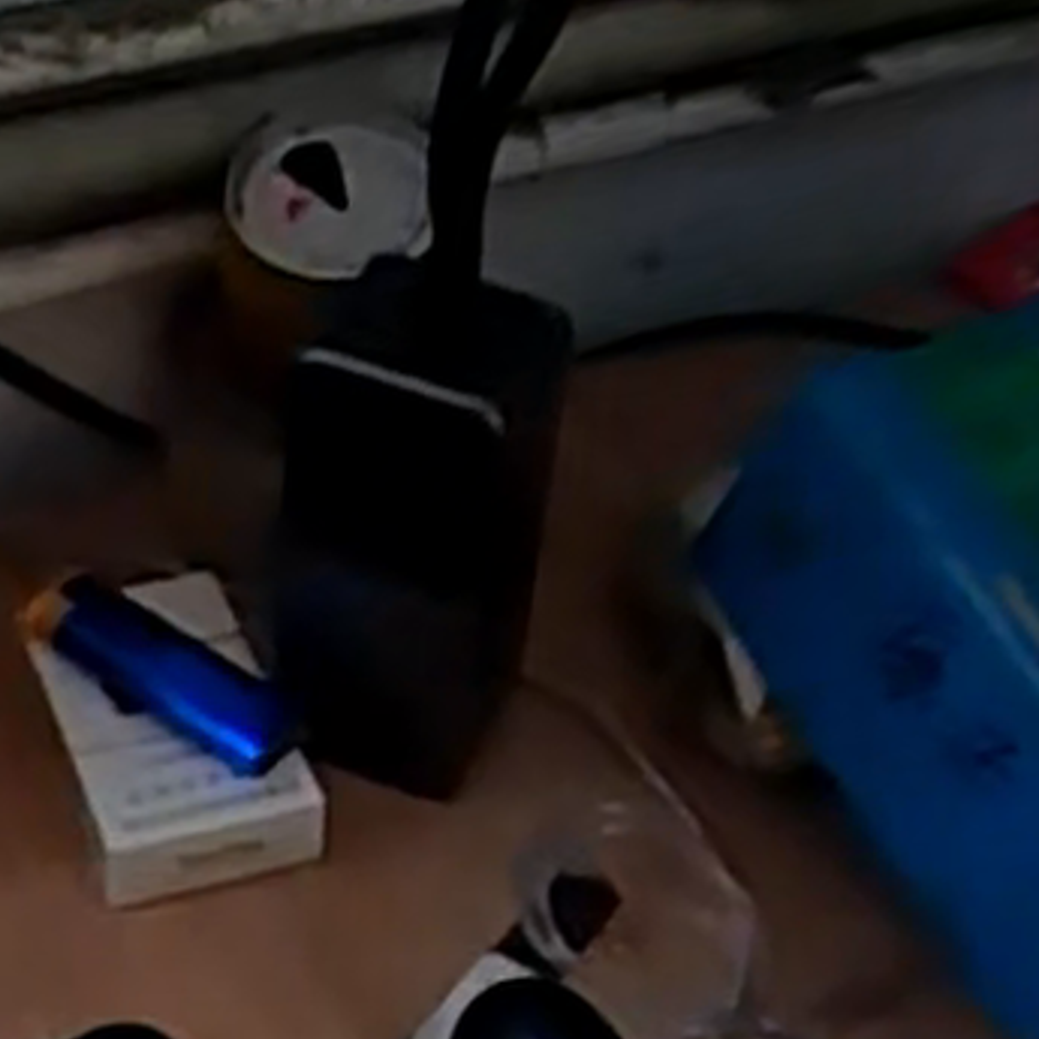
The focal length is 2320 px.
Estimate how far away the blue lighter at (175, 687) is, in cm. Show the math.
Edges: (34, 595), (289, 753)
Real size ≈ 7.8 cm
Apparent size = √((289 − 34)² + (753 − 595)²) = 300 px
Distance from the camera = focal length × real size ÷ apparent size = 2320 × 7.8 ÷ 300 = 60.3 cm
